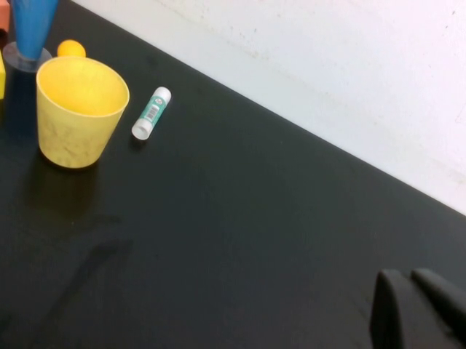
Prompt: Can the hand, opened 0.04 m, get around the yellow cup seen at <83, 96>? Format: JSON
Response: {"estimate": false}

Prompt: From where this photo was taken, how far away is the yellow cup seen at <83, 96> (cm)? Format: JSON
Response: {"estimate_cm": 43.9}

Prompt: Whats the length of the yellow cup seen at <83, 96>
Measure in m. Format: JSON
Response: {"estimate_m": 0.105}

